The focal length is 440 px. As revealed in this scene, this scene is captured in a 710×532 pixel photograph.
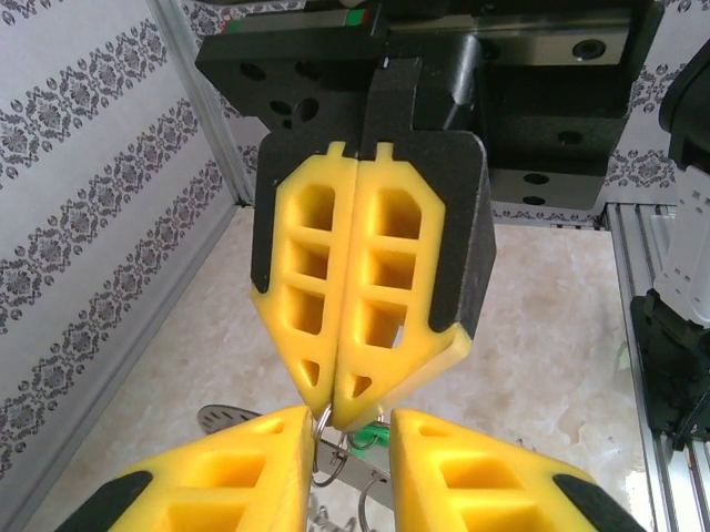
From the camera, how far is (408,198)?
0.091 metres

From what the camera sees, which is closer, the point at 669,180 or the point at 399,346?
the point at 399,346

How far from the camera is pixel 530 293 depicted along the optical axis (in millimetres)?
657

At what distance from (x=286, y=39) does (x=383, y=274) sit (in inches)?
2.36

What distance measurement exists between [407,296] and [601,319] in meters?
0.623

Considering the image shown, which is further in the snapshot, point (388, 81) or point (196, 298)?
point (196, 298)

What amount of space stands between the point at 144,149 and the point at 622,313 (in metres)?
0.784

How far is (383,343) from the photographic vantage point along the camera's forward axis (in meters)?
0.108

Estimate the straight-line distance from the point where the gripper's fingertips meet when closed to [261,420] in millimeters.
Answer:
21

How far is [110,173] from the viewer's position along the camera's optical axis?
67.2 cm

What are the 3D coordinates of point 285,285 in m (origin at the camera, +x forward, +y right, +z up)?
(0.103, -0.015, -0.004)

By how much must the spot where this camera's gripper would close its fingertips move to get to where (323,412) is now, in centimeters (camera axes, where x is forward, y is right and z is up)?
(0.9, -0.6, 0.0)

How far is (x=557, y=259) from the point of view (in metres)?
0.693

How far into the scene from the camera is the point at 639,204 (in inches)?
29.24

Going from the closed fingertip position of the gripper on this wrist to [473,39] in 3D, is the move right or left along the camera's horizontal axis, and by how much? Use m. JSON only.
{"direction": "right", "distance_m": 0.024}

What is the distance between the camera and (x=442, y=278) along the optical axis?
86 millimetres

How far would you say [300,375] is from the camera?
0.341 feet

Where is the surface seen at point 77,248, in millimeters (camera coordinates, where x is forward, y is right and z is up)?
(630, -394, 30)

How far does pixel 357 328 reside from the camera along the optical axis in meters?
0.097

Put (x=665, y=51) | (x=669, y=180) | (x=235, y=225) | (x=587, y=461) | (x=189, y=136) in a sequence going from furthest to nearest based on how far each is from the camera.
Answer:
(x=235, y=225), (x=189, y=136), (x=669, y=180), (x=665, y=51), (x=587, y=461)

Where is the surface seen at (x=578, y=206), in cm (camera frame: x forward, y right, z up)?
(13.1, 7.0, 1.9)

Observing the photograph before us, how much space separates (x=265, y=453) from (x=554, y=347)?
23.68 inches

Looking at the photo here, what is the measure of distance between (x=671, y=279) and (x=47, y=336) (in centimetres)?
75.7

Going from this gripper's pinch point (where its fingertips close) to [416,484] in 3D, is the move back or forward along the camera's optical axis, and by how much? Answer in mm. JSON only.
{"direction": "back", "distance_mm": 31}

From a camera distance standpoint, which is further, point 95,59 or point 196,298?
point 196,298

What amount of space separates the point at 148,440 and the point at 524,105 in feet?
2.124

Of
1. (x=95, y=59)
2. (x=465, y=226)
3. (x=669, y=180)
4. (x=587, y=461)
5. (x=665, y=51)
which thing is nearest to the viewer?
(x=465, y=226)
